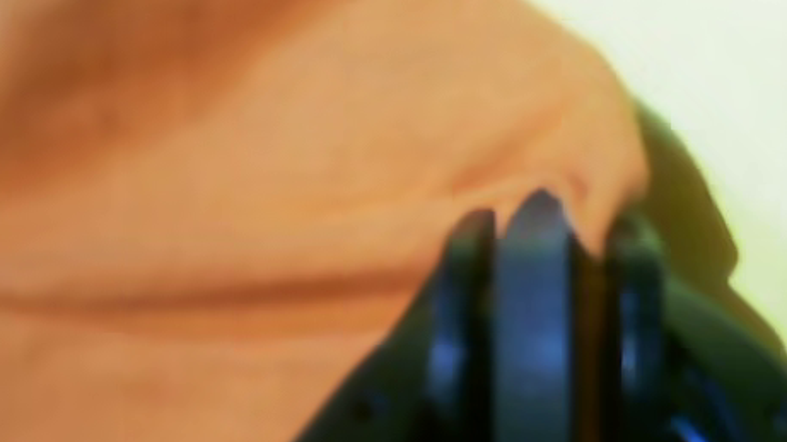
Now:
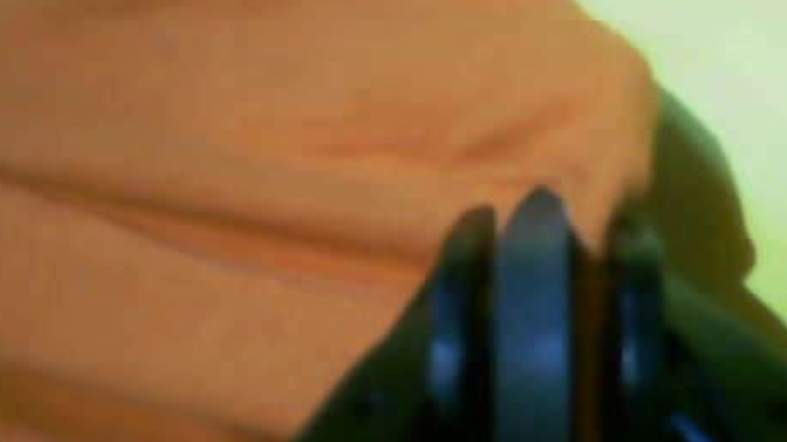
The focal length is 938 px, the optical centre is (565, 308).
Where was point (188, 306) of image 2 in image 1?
out of view
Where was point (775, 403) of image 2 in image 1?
on the gripper
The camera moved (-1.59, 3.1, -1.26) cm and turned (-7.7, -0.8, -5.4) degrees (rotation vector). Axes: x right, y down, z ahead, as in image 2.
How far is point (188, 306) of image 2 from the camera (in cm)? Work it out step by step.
Same point in image 1: out of view, so can't triangulate
Depth ≈ 14.3 cm
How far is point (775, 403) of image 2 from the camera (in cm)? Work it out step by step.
Same point in image 1: it moves with the camera, so can't triangulate
Depth ≈ 8.4 cm
